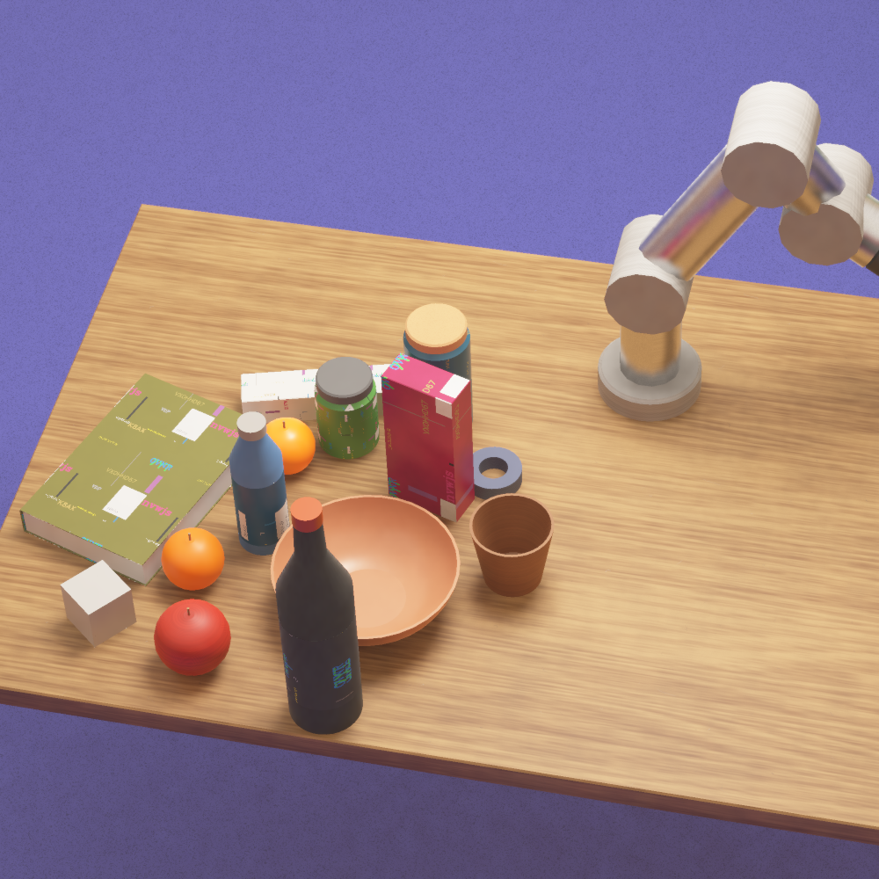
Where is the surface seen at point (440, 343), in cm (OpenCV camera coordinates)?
(0.1, -10.3, 304.6)

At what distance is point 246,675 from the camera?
294.1 cm

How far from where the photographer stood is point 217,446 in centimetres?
311.6

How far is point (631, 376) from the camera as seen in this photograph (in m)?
3.16

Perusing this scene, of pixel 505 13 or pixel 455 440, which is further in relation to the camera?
pixel 505 13

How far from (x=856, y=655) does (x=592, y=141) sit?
5.368 ft

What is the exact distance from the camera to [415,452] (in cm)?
302.8

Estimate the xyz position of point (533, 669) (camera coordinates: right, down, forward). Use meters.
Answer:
(0.096, 0.237, 2.934)

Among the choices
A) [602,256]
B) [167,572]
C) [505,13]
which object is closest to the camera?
[167,572]

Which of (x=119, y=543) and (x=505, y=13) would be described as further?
(x=505, y=13)

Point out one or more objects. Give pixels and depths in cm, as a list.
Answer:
- jar (346,408): 308.0 cm
- bottle (257,486): 297.2 cm

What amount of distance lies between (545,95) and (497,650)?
1.71 m

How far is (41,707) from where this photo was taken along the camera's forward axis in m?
2.95

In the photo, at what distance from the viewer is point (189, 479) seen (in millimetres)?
3084

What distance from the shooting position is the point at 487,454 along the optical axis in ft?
10.22

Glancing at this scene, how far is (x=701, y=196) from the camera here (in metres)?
2.95

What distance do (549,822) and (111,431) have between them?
80.0 cm

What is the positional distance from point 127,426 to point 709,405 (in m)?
0.65
